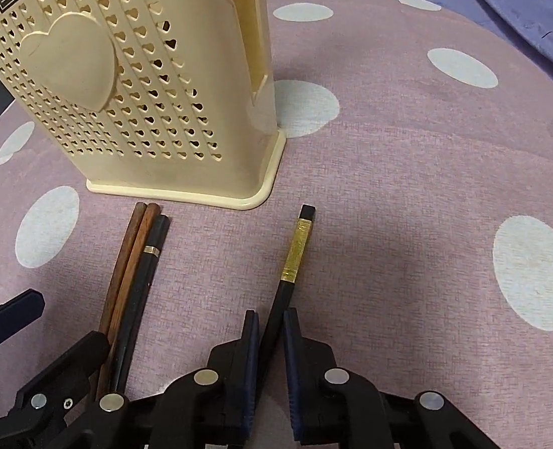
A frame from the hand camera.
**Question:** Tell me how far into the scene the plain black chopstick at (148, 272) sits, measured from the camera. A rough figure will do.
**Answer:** Approx. 14 centimeters

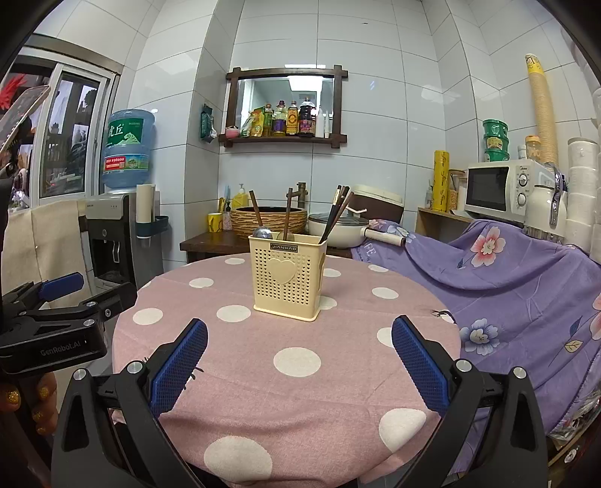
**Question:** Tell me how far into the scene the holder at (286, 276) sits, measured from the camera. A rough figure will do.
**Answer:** Approx. 42 centimeters

